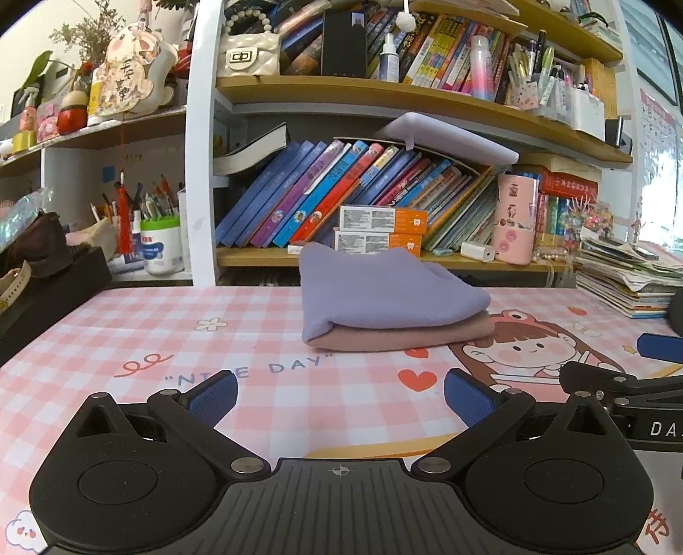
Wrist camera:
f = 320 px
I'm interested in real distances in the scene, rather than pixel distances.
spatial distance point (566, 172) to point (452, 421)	67 centimeters.
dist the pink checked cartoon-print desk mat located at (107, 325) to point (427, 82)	64 centimeters.
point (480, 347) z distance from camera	32 centimeters.
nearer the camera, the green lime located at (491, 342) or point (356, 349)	Can't see any green lime.
